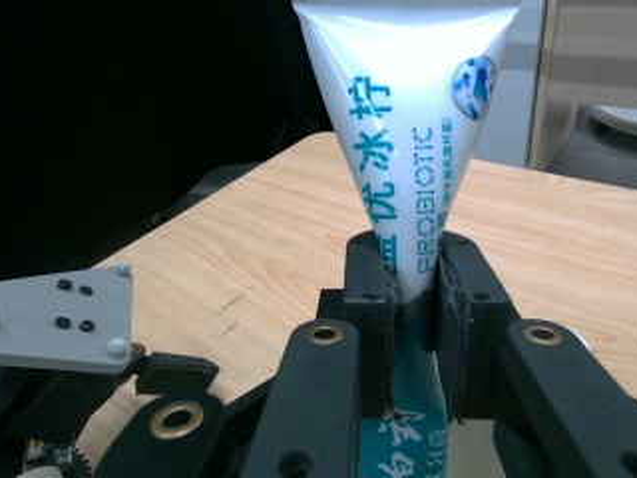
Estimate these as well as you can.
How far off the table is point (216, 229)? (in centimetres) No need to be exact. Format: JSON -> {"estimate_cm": 0}
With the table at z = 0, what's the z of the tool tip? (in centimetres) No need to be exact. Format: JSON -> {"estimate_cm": 15}
